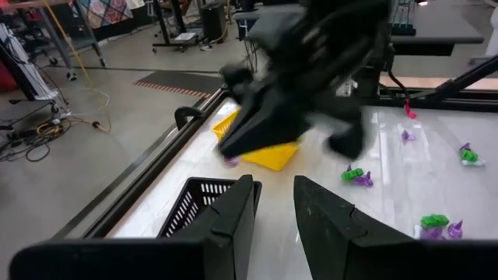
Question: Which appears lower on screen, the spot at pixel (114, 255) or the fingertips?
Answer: the spot at pixel (114, 255)

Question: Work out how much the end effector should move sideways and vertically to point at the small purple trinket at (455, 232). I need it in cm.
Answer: 24.5 cm right, 15.8 cm down

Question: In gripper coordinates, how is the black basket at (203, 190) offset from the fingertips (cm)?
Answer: 8.2 cm left, 13.9 cm down, 23.1 cm forward

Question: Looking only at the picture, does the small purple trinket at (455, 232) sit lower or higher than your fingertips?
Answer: lower

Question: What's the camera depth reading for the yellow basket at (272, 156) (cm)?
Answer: about 42.2 cm

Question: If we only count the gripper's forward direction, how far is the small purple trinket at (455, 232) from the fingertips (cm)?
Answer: about 16.0 cm

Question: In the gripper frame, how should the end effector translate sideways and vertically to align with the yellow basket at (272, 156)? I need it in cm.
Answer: 2.5 cm right, 11.1 cm down

